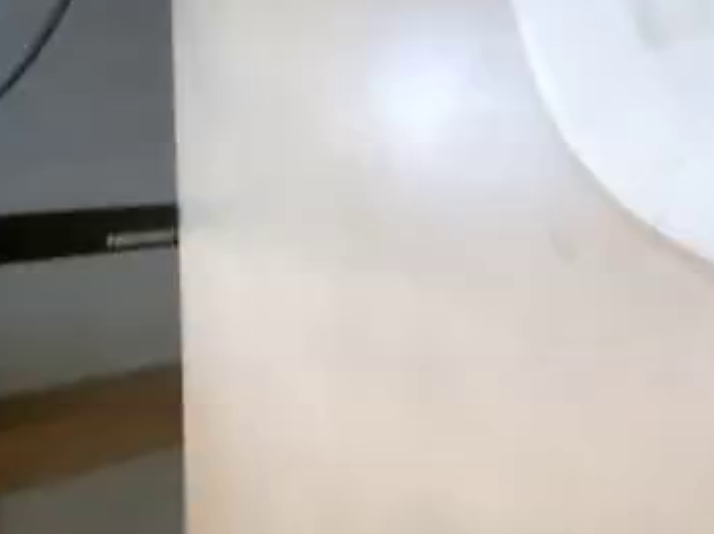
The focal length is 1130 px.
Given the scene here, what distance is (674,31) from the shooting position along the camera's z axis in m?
0.241

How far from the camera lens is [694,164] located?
243 mm

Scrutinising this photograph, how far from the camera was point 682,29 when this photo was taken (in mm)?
239

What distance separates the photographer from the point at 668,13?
0.793 ft

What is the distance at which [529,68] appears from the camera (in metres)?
0.287

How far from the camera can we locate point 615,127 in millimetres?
261

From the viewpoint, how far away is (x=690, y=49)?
238mm
